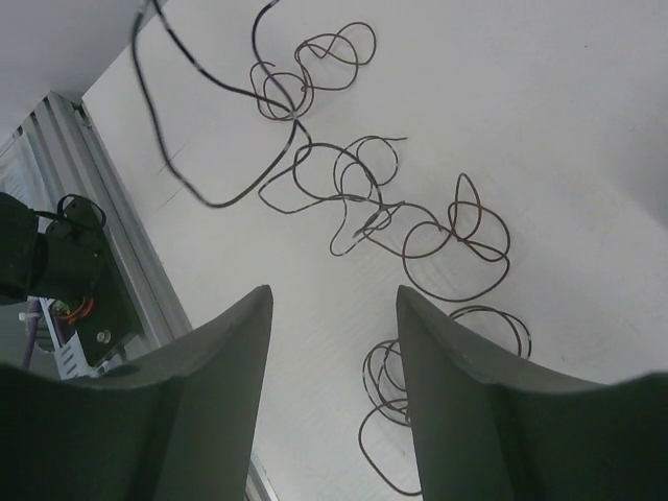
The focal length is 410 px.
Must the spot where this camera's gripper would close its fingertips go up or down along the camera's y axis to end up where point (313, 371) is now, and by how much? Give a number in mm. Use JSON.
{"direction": "down", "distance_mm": 71}

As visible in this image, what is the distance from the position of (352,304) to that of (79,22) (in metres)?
0.53

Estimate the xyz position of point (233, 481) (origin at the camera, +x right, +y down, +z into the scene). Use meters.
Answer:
(-0.024, 0.054, 0.097)

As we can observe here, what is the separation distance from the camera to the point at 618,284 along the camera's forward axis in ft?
0.82

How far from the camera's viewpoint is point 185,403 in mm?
66

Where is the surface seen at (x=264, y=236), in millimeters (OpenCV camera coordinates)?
(-63, -18, 364)

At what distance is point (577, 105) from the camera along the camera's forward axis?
28.3 centimetres

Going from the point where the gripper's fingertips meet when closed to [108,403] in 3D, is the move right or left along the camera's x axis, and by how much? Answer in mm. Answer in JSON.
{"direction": "left", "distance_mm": 24}

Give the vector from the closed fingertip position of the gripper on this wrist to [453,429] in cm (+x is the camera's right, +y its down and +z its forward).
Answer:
(2.5, 1.7, -7.0)

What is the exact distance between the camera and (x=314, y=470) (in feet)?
0.97

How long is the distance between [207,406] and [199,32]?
0.51 meters

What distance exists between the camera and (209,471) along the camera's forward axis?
0.08 m

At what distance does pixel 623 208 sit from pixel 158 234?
402mm

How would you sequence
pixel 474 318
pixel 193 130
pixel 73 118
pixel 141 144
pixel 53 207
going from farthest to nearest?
pixel 73 118
pixel 53 207
pixel 141 144
pixel 193 130
pixel 474 318

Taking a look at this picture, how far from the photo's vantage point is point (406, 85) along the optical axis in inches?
13.49

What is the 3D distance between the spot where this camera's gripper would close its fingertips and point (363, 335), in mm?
164

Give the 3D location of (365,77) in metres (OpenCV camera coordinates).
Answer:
(0.027, -0.159, 0.361)

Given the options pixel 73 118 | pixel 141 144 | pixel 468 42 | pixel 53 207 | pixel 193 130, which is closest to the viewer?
pixel 468 42

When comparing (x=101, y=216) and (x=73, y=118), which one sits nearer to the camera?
(x=101, y=216)

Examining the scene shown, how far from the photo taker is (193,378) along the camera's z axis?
0.07 meters

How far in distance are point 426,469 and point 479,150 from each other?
25.5 cm

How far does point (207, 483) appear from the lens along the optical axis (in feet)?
0.26

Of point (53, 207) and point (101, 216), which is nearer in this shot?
point (101, 216)

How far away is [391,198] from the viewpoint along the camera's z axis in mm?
324

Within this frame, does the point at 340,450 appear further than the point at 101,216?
No

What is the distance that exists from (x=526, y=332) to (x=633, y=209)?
4.03 inches

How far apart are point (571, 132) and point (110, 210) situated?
456 millimetres
